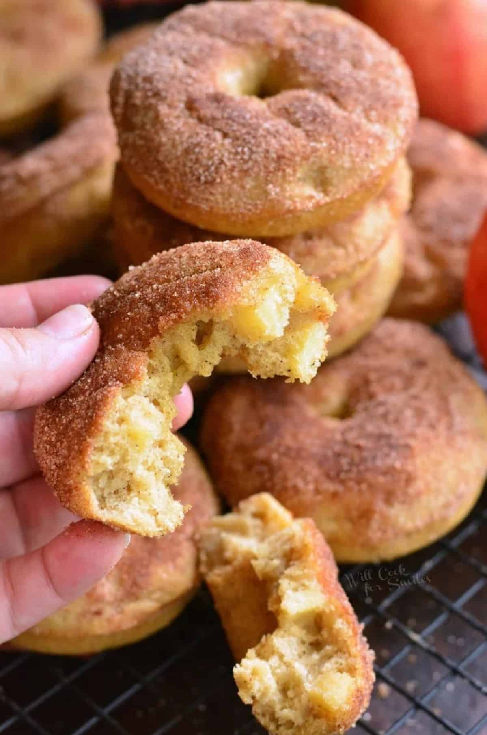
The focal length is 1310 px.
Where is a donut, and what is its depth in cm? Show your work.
Position in the image: (155, 364)
Edges: (58, 496), (278, 254)
Apparent size = √((278 − 58)² + (496 − 254)²) = 327 px
Real size ≈ 7.2 cm
Distance = focal length × real size ÷ apparent size = 1310 × 7.2 ÷ 327 = 28.8 cm
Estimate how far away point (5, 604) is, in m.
0.325
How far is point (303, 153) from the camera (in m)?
0.341
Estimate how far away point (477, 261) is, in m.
0.403
